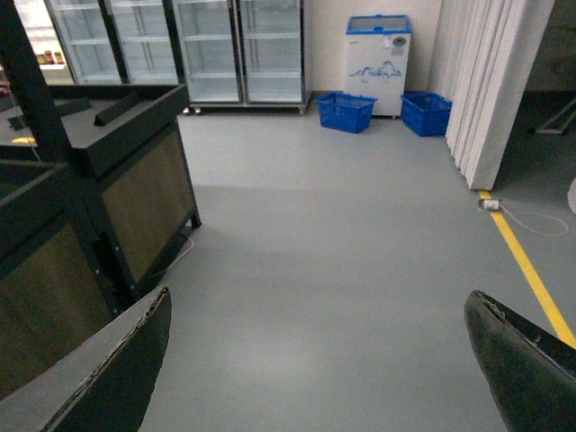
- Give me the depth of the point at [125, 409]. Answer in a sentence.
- Along the camera's viewing axis, the point at [125, 409] is 7.7 centimeters out.
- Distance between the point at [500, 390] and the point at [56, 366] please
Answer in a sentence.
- As the crow flies, the point at [500, 390] to the point at [56, 366] is 9.8 centimeters.
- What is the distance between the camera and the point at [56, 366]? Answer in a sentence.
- Relative to the camera, the point at [56, 366] sits at a depth of 6.9 centimeters.
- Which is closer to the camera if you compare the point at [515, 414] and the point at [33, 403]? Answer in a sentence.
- The point at [515, 414] and the point at [33, 403] differ in depth, and the closer of them is the point at [33, 403].
